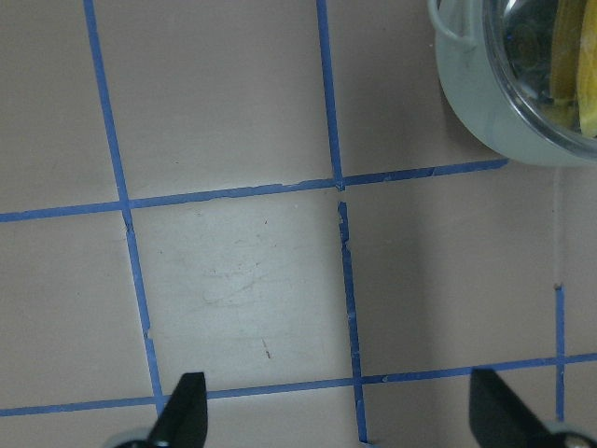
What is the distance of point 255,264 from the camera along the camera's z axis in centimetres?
48.9

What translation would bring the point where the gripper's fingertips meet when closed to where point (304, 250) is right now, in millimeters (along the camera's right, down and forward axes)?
(-10, -28, 325)

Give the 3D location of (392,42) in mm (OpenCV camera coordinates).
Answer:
(93, -187, 446)

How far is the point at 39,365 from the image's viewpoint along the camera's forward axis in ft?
1.683

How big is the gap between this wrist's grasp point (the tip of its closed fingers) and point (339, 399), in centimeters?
39.1

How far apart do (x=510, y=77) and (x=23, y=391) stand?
61.5cm

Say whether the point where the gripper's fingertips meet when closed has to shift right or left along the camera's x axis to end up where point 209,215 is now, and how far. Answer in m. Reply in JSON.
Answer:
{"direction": "left", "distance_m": 0.115}

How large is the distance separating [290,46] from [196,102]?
0.377ft

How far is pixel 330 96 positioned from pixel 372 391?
345 mm

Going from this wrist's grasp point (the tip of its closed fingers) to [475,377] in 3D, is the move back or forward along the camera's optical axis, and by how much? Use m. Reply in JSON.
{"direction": "back", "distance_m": 0.019}

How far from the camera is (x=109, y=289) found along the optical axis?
49.6cm

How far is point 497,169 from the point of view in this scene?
0.468 meters

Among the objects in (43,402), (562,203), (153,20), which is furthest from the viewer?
(43,402)

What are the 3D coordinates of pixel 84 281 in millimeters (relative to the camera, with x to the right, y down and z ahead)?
(-250, 67, 494)

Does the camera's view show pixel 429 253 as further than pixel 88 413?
No

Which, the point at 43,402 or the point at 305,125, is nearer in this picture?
the point at 305,125

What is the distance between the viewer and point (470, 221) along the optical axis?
0.479 meters

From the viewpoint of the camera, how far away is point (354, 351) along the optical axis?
1.663ft

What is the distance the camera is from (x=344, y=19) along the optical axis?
44.2 cm

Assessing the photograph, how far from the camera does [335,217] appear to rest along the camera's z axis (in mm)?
479

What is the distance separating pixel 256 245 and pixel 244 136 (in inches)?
4.75

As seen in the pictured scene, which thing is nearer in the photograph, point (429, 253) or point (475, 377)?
point (475, 377)

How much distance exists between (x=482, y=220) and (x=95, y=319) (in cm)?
45.6

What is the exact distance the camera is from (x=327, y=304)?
49.7 cm

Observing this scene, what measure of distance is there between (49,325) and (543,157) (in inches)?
21.54

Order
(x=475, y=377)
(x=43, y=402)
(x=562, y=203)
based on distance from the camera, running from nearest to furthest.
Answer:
(x=475, y=377) → (x=562, y=203) → (x=43, y=402)

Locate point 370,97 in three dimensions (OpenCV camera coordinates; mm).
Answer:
(72, -133, 456)
